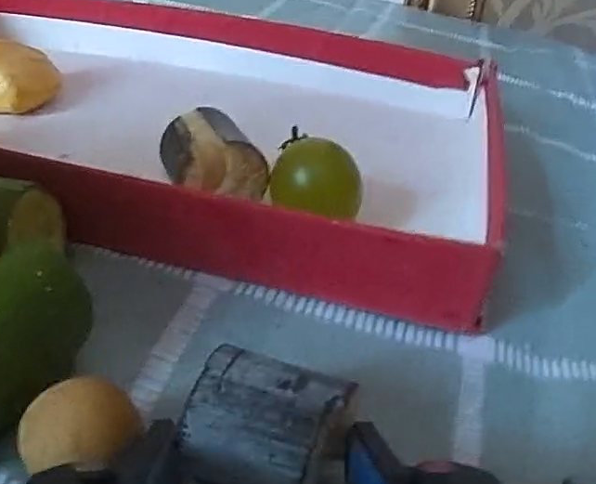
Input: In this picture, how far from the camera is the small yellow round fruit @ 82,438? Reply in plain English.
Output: About 5.7 inches.
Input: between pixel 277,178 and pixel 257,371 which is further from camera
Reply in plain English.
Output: Pixel 277,178, I'd say.
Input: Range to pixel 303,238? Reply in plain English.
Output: Somewhere near 8.6 inches.
